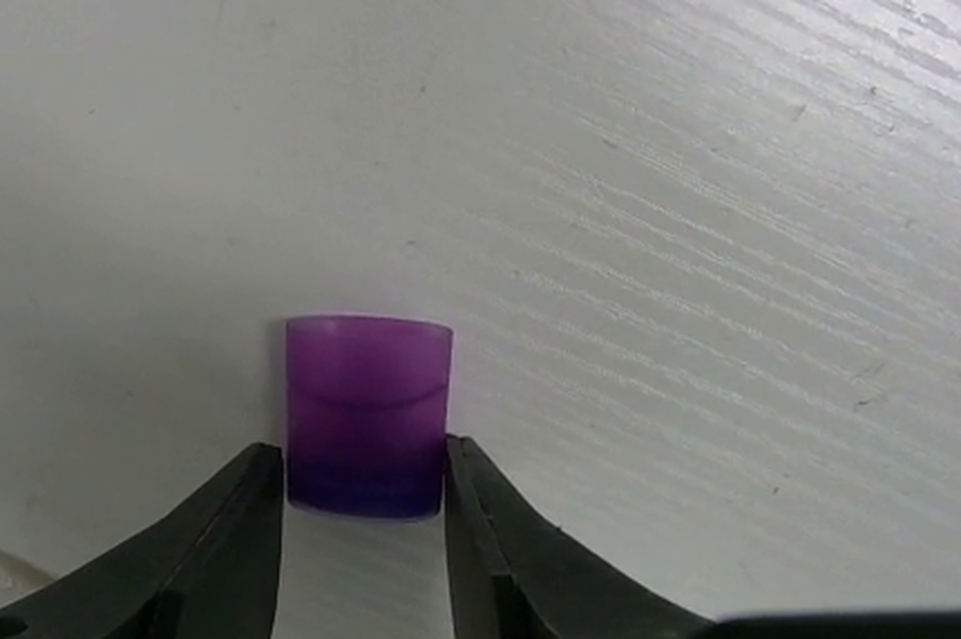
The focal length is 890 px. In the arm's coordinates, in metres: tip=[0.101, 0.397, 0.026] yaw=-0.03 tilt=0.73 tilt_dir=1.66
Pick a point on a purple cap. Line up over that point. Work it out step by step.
Purple cap: at (367, 378)
Where the gripper would land: (362, 459)
Error right in the picture ≈ 0.003 m
Error up in the picture ≈ 0.015 m
Picture right, in the arm's axes = (cos(yaw), sin(yaw)) = (cos(-0.03), sin(-0.03)) = (1.000, -0.030)
Picture up, in the arm's axes = (-sin(yaw), cos(yaw)) = (0.030, 1.000)
Move = error right × picture right + error up × picture up = 0.003 × (1.000, -0.030) + 0.015 × (0.030, 1.000) = (0.003, 0.015) m
New position = tip + move = (0.101, 0.397) + (0.003, 0.015) = (0.104, 0.412) m
Length of the move = √(0.003² + 0.015²) = 0.015 m
Lined up to begin with (within 0.02 m)? 0.015 < 0.02, so yes
